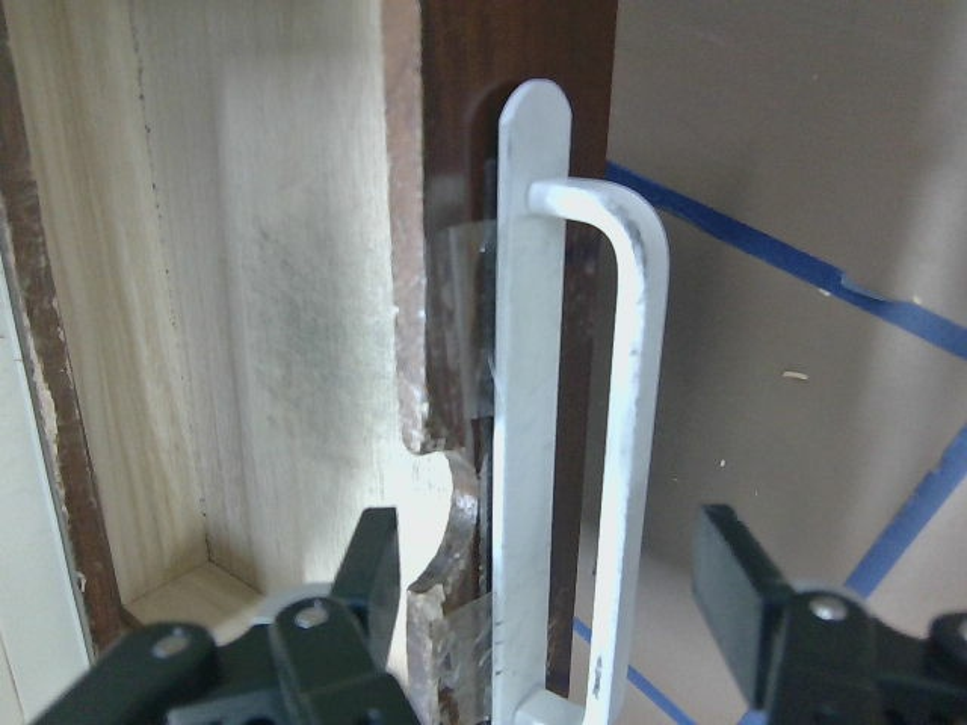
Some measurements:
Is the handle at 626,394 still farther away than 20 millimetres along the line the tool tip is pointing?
no
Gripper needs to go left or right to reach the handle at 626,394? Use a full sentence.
To reach the handle at 626,394, the hand has to go right.
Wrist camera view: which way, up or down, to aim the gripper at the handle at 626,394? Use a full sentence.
Seen from the hand camera, aiming at the handle at 626,394 calls for a shift up.
